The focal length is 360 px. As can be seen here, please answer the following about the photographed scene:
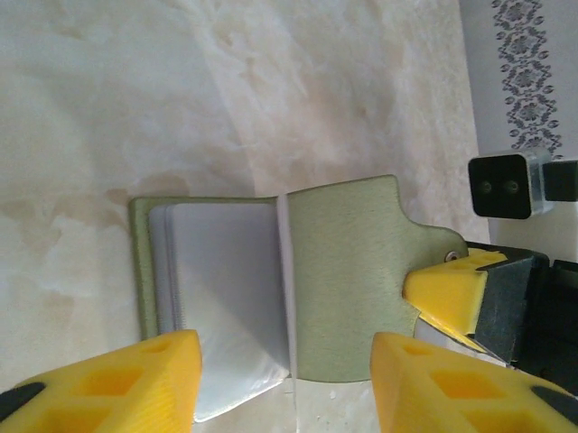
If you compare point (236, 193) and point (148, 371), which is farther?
point (236, 193)

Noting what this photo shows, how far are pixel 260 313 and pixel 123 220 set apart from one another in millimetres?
81

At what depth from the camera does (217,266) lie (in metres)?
0.169

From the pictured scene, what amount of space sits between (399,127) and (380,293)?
0.786 ft

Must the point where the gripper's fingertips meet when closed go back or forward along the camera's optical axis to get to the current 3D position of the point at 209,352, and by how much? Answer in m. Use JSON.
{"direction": "forward", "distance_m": 0.069}

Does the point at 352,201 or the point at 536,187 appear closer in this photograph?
the point at 352,201

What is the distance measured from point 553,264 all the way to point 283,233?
0.163m

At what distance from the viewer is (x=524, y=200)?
0.210m

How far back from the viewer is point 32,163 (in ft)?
0.427

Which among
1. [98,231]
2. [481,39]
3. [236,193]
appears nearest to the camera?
[98,231]

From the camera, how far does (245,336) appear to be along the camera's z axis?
0.582 feet

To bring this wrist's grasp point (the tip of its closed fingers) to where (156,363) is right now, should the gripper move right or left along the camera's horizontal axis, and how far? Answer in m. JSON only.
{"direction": "left", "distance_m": 0.026}

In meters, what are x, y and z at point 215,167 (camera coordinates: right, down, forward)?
(-0.036, -0.028, 0.191)

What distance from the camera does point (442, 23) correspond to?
53.0 centimetres

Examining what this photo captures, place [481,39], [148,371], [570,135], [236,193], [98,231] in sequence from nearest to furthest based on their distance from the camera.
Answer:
[148,371] → [98,231] → [236,193] → [570,135] → [481,39]

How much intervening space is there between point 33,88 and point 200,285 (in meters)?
0.102

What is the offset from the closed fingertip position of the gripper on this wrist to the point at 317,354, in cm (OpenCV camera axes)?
(1.7, 3.8, 9.4)

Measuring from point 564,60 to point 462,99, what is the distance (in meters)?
0.189

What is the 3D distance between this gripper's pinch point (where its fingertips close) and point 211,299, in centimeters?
8.0

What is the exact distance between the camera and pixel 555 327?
7.49 inches

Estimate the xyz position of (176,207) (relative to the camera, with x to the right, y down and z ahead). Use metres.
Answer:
(-0.047, -0.006, 0.158)

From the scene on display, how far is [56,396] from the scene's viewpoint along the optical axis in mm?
60

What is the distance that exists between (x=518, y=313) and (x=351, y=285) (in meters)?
0.094

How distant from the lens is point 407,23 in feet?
1.383

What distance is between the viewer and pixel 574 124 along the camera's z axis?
570 millimetres

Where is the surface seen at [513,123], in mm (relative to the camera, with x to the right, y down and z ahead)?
(411, -172, 628)
